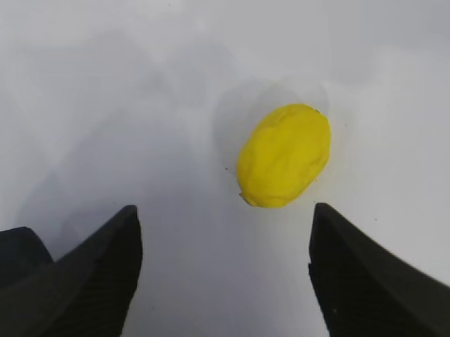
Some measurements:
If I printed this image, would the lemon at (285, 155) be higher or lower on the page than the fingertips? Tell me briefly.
The lemon at (285, 155) is higher in the image.
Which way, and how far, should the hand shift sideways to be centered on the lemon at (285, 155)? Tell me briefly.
The left/right gap between the gripper fingers and the lemon at (285, 155) measures 0.037 meters right.
